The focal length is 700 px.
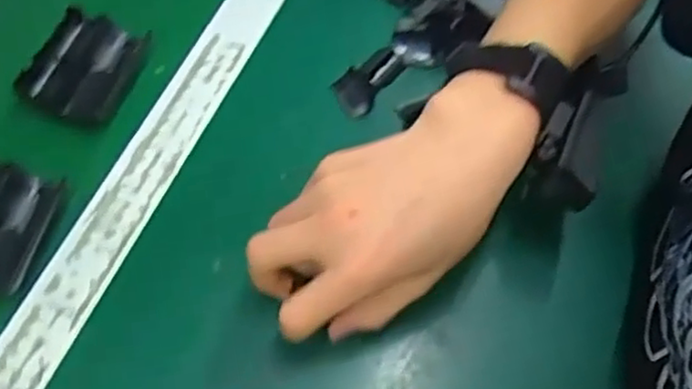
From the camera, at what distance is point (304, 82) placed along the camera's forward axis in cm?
48.9

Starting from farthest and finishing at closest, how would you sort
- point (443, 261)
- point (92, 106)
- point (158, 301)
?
1. point (92, 106)
2. point (158, 301)
3. point (443, 261)

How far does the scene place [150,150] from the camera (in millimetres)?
452

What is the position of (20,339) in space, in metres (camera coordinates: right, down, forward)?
(-0.186, 0.083, 0.384)

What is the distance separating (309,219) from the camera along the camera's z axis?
1.145 feet

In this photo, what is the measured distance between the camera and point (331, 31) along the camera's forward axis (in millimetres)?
512

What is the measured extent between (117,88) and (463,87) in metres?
0.24

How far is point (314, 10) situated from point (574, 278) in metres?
0.27

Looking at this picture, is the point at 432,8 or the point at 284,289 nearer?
the point at 284,289

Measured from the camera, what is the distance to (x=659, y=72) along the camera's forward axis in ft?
1.64

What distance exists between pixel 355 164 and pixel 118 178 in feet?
0.58

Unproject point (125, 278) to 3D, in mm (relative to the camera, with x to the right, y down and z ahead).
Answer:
(-132, 50, 407)

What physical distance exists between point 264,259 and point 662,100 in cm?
31.0

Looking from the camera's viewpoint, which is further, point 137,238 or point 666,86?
point 666,86

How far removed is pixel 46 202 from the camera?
0.43m

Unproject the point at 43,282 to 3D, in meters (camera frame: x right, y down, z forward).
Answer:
(-0.181, 0.053, 0.402)

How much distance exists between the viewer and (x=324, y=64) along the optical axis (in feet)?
1.63

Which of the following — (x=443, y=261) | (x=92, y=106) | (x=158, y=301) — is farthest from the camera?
(x=92, y=106)

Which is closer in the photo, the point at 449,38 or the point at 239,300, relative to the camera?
the point at 239,300

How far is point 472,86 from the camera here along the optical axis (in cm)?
36.8

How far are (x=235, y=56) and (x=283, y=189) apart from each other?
0.372 ft

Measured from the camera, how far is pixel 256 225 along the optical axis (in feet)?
1.42

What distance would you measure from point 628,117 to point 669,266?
0.18 metres
